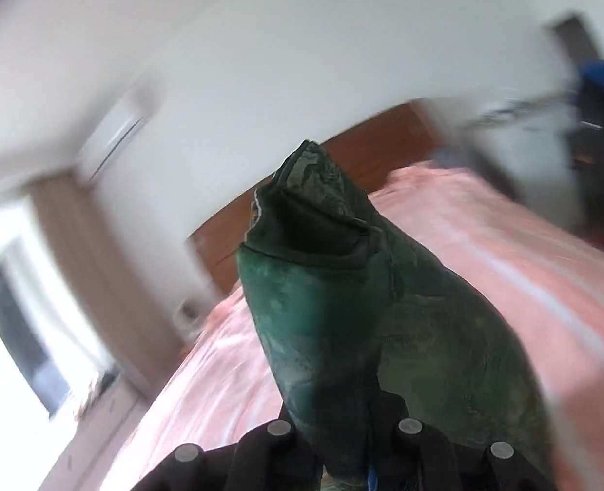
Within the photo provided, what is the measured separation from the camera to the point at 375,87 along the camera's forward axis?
1.596 meters

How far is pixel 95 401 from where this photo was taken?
5.026ft

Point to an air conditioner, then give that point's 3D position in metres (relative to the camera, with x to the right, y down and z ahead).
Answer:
[115,131], at (-1.470, -0.941, 1.917)

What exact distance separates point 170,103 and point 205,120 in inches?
13.83

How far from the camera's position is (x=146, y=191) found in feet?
6.604

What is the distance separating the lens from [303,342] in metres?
0.072

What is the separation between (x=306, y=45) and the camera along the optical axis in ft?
5.251

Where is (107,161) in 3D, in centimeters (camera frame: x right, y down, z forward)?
(-159.4, -73.7, 201.9)

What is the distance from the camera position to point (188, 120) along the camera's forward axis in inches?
72.28

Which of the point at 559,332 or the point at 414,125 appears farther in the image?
the point at 414,125

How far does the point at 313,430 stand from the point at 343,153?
1679mm

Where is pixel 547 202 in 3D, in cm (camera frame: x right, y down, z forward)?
(126.3, -28.5, 119.2)

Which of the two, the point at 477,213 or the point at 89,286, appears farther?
the point at 89,286

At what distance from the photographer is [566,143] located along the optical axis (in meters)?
1.087

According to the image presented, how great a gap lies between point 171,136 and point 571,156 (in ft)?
8.112

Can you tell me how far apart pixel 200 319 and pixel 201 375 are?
3.701 feet

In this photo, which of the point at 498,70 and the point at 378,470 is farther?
the point at 498,70

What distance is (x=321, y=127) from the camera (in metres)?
1.714
